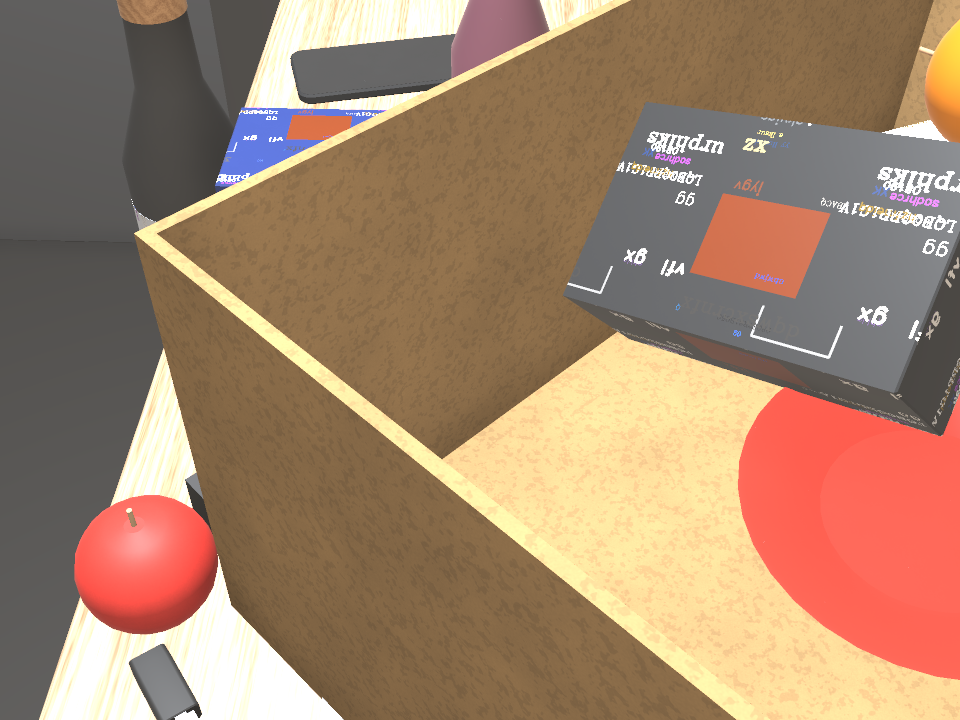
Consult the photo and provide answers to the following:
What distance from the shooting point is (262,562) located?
1.464 ft

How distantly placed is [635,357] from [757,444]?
19.6cm

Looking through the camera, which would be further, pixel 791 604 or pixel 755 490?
pixel 791 604

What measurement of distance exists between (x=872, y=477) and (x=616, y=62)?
21.9 centimetres

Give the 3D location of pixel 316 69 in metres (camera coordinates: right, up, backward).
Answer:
(-0.129, 0.230, -0.866)

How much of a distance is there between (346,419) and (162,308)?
4.13 inches

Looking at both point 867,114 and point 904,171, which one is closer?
point 904,171

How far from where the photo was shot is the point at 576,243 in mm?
568

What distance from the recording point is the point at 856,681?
489 mm

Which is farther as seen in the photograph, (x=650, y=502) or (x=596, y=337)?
(x=596, y=337)

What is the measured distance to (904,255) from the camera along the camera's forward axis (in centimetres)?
39.2

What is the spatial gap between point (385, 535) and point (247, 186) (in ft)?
0.45

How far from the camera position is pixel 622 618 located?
0.26 meters

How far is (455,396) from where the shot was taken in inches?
21.98

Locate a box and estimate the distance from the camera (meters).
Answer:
(787,257), 0.420 meters

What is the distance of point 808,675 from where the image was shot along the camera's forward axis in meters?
0.49

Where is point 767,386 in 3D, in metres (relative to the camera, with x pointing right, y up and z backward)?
(0.164, -0.015, -0.623)

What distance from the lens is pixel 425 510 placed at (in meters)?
0.31
